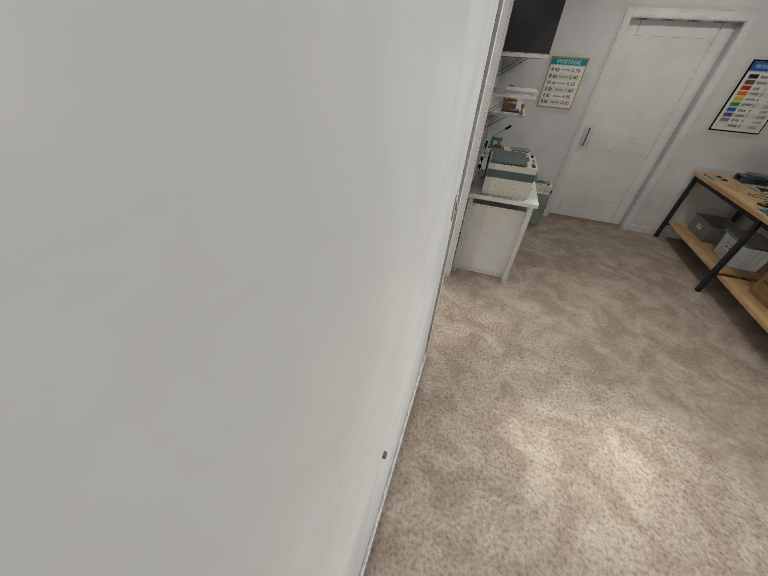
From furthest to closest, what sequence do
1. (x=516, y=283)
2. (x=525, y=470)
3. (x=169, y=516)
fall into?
(x=516, y=283) > (x=525, y=470) > (x=169, y=516)

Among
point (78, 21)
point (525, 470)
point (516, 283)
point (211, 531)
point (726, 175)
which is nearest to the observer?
point (78, 21)

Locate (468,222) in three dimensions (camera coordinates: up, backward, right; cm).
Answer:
(59.4, -273.0, 76.6)

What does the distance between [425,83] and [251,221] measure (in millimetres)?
224

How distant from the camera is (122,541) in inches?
2.88

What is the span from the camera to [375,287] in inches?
9.79

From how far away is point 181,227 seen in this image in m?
0.068

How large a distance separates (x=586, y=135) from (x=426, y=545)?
425.7cm

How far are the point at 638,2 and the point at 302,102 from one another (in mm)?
4434

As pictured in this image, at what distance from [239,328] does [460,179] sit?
1.318 m

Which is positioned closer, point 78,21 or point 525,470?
point 78,21

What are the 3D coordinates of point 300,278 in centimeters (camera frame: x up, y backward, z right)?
(0.4, -12.5, -3.5)

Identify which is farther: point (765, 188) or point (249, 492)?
point (765, 188)

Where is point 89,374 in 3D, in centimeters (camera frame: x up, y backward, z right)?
(-1.6, -5.7, -5.6)

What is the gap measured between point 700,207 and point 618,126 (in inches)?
54.50

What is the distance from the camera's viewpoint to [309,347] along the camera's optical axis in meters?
0.151

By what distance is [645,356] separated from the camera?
226.2 centimetres

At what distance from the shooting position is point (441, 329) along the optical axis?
2372 millimetres

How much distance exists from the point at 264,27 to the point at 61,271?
0.238 ft

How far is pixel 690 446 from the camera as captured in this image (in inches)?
68.82

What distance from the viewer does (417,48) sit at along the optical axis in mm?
201

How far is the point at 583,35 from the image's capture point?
3030mm

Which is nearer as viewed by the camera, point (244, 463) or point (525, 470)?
point (244, 463)
